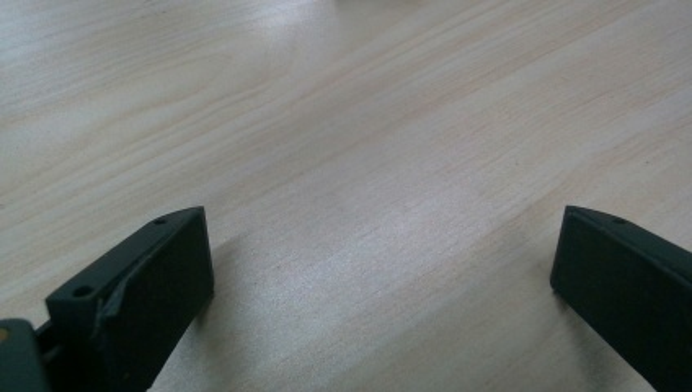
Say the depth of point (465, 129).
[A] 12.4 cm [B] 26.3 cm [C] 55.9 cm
A
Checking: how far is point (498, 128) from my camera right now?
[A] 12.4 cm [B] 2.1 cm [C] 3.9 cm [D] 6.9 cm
A
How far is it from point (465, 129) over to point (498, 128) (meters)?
0.012 m.
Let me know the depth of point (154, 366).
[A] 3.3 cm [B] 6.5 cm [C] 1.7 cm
B
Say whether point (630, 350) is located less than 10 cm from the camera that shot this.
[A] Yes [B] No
A
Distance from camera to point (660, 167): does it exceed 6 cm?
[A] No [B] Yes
B
